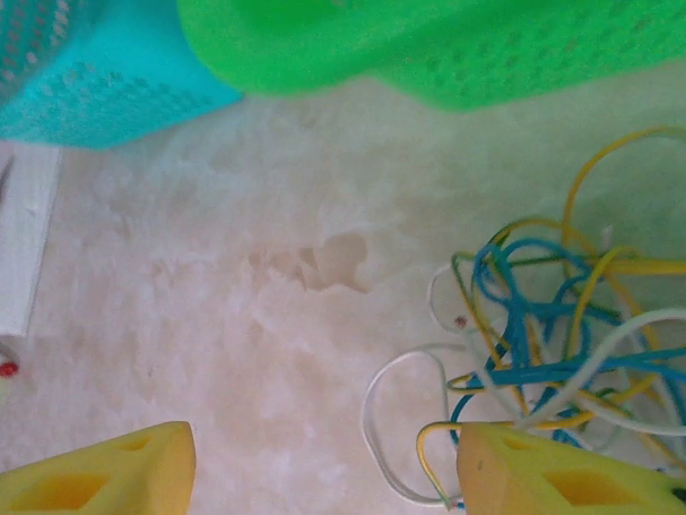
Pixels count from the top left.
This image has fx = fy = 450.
Q1. Would a small rightward step of the gripper, as seen by the wrist camera, shrink its side-to-side gap to the red marker at (3, 367)?
A1. no

Q2. Of the gripper's right or left sides in the wrist camera view, which one lacks the red marker at (3, 367)?
A2. right

Q3. In an unaltered print of this photo, which half, right or left, should you tell a friend to check for the part of the teal basket at (124, 79)?
A3. left

